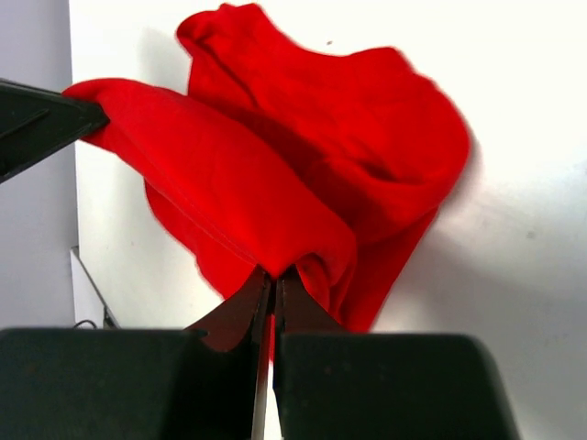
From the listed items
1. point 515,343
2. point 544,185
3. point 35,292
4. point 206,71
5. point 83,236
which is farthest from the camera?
point 35,292

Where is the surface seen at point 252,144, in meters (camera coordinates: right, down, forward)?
(-0.022, -0.042, 0.188)

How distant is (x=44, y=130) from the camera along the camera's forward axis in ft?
0.804

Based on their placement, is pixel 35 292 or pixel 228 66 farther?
pixel 35 292

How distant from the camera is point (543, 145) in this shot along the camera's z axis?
147 mm

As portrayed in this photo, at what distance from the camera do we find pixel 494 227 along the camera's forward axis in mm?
167

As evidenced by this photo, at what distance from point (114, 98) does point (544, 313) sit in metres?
0.269

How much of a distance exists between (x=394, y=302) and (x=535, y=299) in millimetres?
74

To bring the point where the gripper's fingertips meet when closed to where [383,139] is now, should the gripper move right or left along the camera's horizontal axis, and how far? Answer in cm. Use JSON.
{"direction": "right", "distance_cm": 5.3}

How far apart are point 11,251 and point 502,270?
2.705ft

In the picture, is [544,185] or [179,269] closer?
[544,185]

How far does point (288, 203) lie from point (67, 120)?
0.637 feet

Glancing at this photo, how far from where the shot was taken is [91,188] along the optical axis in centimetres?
60.3

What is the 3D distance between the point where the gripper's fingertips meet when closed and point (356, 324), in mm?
92

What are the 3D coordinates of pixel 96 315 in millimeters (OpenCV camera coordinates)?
(-395, 181, 714)

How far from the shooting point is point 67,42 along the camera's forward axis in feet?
1.825

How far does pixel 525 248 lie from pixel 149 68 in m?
0.379

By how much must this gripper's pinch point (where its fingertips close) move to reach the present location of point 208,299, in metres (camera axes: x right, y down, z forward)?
(-0.083, 0.061, 0.228)

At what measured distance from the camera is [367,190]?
0.626ft

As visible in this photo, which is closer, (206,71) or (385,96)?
(385,96)

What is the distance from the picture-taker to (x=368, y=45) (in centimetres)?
19.5

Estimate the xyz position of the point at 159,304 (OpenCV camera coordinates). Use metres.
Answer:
(-0.181, 0.107, 0.481)

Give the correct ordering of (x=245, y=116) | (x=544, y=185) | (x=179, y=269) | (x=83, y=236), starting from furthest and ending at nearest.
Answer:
(x=83, y=236), (x=179, y=269), (x=245, y=116), (x=544, y=185)

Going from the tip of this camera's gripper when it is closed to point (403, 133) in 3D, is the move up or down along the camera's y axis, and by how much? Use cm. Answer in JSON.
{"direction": "up", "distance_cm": 6.3}

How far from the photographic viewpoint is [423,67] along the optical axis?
0.577ft

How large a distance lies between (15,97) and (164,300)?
0.295 m

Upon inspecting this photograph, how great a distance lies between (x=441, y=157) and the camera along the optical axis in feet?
0.563
